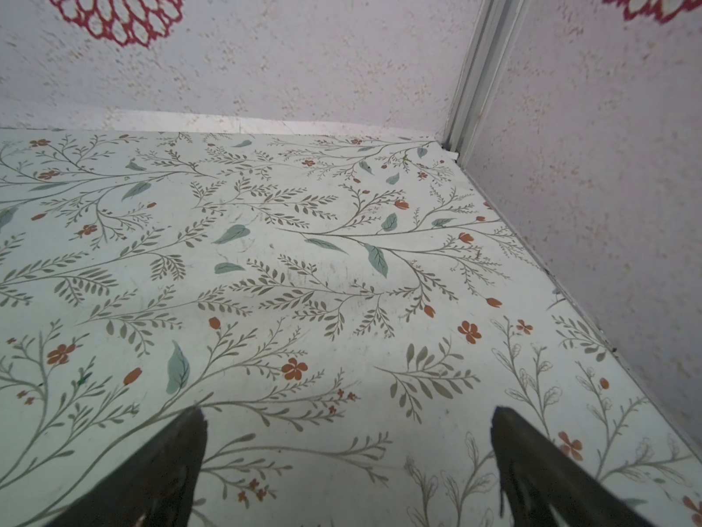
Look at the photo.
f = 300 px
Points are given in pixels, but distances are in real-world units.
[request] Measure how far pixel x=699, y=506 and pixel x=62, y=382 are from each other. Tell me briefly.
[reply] Going straight from pixel x=699, y=506 to pixel x=62, y=382 covers 0.358 m.
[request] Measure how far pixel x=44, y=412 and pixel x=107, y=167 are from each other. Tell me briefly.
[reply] Going straight from pixel x=44, y=412 to pixel x=107, y=167 covers 0.251 m.
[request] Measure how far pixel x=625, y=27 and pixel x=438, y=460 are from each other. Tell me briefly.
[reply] Going straight from pixel x=625, y=27 to pixel x=438, y=460 covers 0.374 m.
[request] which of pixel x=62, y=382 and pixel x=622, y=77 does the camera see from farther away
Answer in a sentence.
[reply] Of pixel x=62, y=382 and pixel x=622, y=77, the more distant from the viewpoint is pixel x=622, y=77.
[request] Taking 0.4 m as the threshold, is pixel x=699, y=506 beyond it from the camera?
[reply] no
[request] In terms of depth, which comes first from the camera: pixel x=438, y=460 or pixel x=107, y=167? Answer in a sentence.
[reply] Of pixel x=438, y=460 and pixel x=107, y=167, the lower depth value goes to pixel x=438, y=460.
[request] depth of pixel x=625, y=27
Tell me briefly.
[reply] Pixel x=625, y=27 appears at a camera distance of 0.262 m.
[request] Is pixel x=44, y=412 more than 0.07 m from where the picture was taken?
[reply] yes
